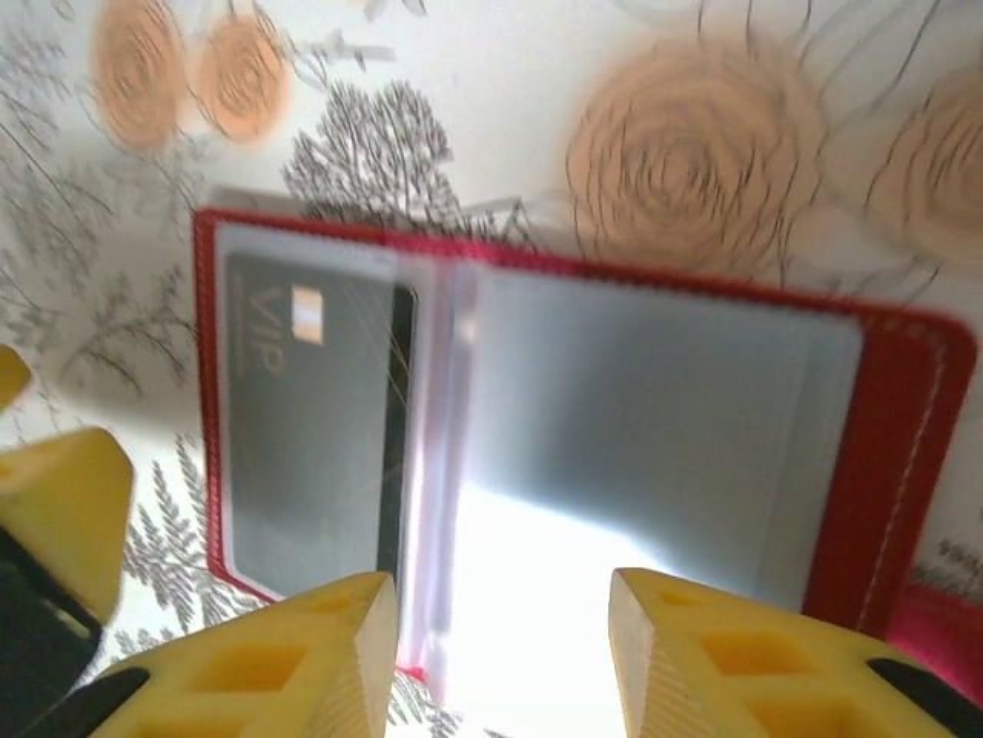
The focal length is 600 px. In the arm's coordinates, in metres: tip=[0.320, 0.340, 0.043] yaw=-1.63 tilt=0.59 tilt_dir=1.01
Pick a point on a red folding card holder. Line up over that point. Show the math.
Red folding card holder: pixel (916, 357)
Spot straight below the gripper: (567, 536)
Offset right in the picture: about 0.052 m
Offset up in the picture: about 0.037 m
Picture right, in the arm's axes = (cos(yaw), sin(yaw)) = (cos(-1.63), sin(-1.63)) = (-0.059, -0.998)
Picture up, in the arm's axes = (-sin(yaw), cos(yaw)) = (0.998, -0.059)
Move = offset right * picture right + offset up * picture up = 0.052 * (-0.059, -0.998) + 0.037 * (0.998, -0.059) = (0.034, -0.054) m
New position = tip + move = (0.320, 0.340) + (0.034, -0.054) = (0.354, 0.286) m
Distance to move = sqrt(0.034^2 + (-0.054)^2) = 0.064 m
Lined up already (within 0.02 m)? 0.064 >= 0.02, so no
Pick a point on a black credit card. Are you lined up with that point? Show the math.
Black credit card: pixel (318, 339)
Spot straight below the gripper: (567, 536)
Offset right in the picture: about -0.054 m
Offset up in the picture: about 0.037 m
Picture right, in the arm's axes = (cos(yaw), sin(yaw)) = (cos(-1.63), sin(-1.63)) = (-0.059, -0.998)
Picture up, in the arm's axes = (-sin(yaw), cos(yaw)) = (0.998, -0.059)
Move = offset right * picture right + offset up * picture up = -0.054 * (-0.059, -0.998) + 0.037 * (0.998, -0.059) = (0.040, 0.052) m
New position = tip + move = (0.320, 0.340) + (0.040, 0.052) = (0.360, 0.392) m
Distance to move = sqrt(0.040^2 + 0.052^2) = 0.066 m
Lined up (within 0.02 m)? 0.066 >= 0.02, so no
